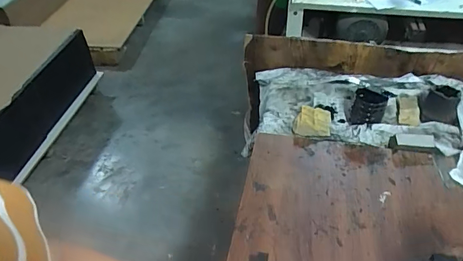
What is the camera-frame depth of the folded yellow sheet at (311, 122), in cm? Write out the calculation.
Edge pixels: (293, 122), (331, 122)
Actual span across the view: about 7.6 cm
Span in the image = 331 - 293 = 38 px
Focal length: about 390 px
Distance = focal length * actual span / span in the image = 390 * 7.6 / 38 = 78.0 cm
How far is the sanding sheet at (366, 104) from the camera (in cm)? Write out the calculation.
Edge pixels: (365, 88), (354, 124)
Actual span across the view: about 7.4 cm
Span in the image = sqrt((365 - 354)^2 + (124 - 88)^2) = 38 px
Distance = focal length * actual span / span in the image = 390 * 7.4 / 38 = 75.9 cm
